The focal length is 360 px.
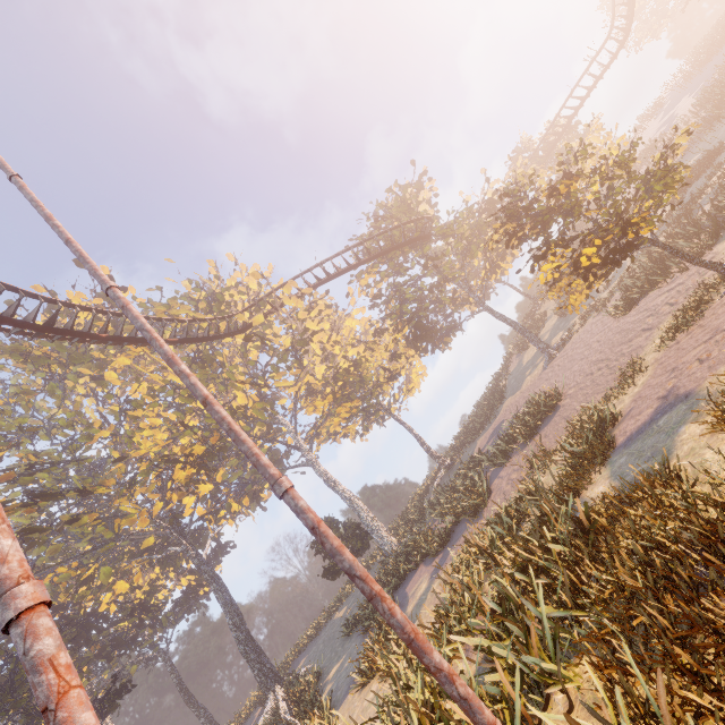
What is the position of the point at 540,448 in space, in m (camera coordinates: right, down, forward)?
(7.64, 3.66, 15.53)

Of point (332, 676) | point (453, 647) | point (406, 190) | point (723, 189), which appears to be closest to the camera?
point (453, 647)

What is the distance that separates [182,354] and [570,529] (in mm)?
32703

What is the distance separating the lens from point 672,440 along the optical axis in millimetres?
7090

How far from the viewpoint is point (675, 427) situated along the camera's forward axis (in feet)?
24.2

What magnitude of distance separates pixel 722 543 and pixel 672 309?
13.8m

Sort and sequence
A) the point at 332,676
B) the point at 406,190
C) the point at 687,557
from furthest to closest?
the point at 406,190
the point at 332,676
the point at 687,557

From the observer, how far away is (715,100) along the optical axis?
1083 inches

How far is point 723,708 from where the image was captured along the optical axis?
3.00m

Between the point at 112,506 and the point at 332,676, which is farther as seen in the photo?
the point at 112,506

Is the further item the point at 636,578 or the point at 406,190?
the point at 406,190

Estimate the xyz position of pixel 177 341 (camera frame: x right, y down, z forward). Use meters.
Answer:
(-12.13, -1.37, 23.73)

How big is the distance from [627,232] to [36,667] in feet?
41.5

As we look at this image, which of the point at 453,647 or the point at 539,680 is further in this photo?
the point at 453,647

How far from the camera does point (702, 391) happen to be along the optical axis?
7512 millimetres

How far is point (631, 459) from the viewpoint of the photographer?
820cm

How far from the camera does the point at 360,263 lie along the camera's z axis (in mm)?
27016

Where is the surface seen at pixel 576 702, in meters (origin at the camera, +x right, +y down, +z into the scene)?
(2.52, 4.02, 4.29)

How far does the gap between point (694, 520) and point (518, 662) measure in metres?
2.93

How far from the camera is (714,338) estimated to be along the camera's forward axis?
30.5ft

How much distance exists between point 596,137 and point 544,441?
11877mm

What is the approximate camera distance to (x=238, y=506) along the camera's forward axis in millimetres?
33250

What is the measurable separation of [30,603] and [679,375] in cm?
1269
